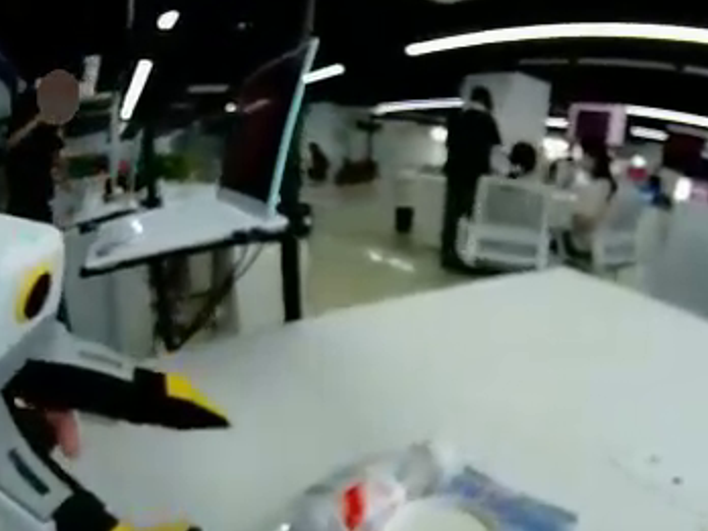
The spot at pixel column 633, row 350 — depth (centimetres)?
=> 51.5
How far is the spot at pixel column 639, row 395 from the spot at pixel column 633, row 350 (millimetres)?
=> 142
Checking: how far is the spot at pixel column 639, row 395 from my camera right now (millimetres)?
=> 397
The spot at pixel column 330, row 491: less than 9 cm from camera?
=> no
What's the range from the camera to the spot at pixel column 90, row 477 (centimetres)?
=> 29.1
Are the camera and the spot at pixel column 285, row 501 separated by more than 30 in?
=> no
